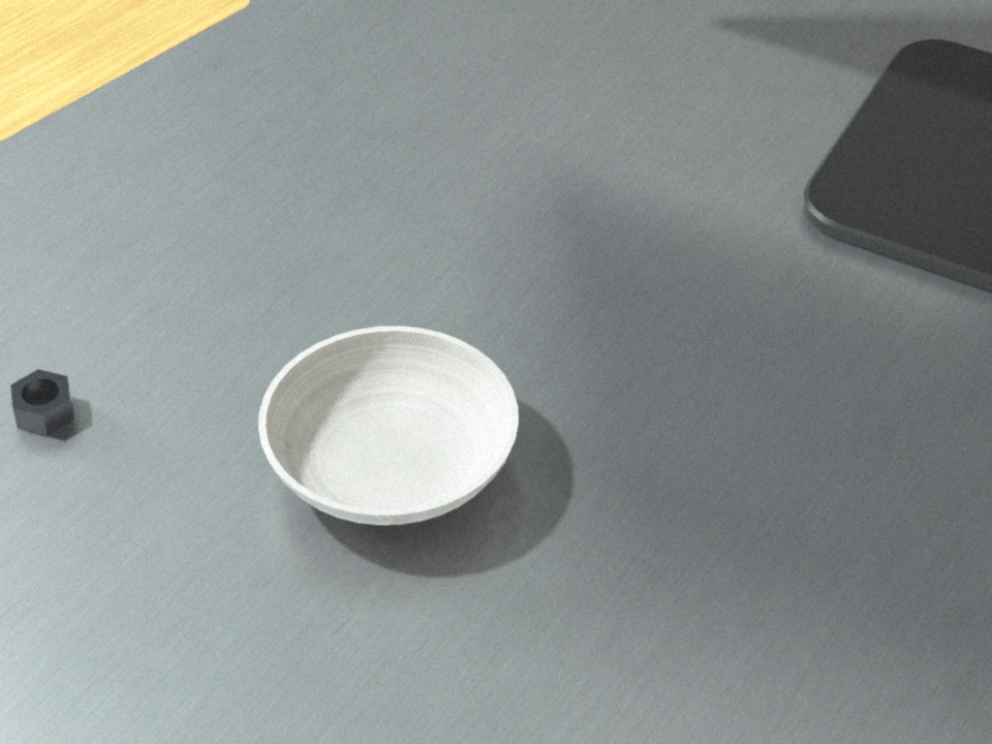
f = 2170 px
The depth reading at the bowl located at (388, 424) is 38in.
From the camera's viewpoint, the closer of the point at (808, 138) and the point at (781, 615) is the point at (781, 615).
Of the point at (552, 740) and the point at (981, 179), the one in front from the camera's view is the point at (552, 740).
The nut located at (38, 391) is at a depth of 39in.
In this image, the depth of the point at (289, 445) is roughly 38in.
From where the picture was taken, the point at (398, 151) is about 44in away.
